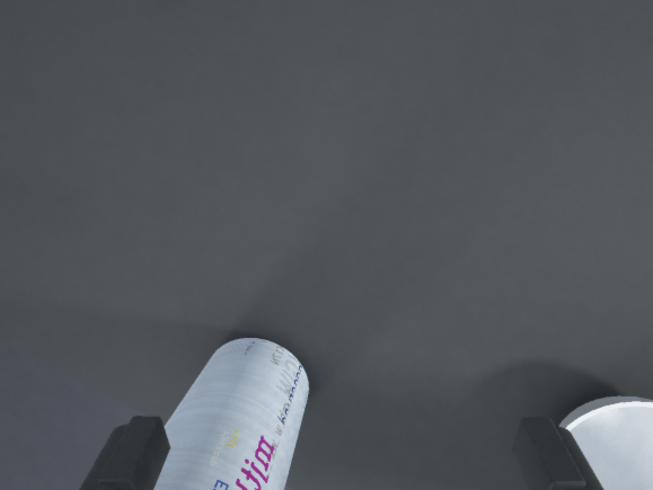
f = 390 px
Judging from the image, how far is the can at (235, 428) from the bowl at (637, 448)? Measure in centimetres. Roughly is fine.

Around 24 cm.

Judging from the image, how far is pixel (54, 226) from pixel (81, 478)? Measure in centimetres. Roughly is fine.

Around 142 cm.

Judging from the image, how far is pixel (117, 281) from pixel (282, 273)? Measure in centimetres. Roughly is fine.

Around 10 cm.

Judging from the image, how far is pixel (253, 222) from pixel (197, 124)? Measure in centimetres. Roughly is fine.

Around 6 cm.

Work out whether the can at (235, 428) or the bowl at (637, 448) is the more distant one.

The bowl.

